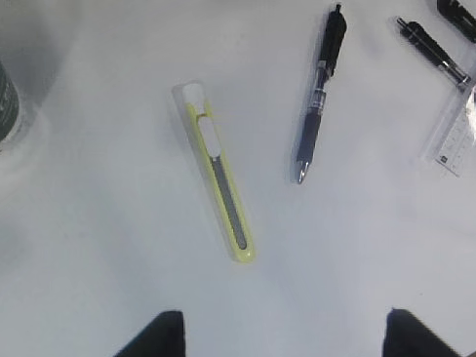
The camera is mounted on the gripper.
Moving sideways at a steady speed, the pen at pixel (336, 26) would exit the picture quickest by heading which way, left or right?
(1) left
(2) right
(2) right
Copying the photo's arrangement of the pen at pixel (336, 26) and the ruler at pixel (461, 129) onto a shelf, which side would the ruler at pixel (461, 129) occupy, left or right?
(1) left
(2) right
(2) right
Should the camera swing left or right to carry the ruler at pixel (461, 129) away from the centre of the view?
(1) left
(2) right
(1) left
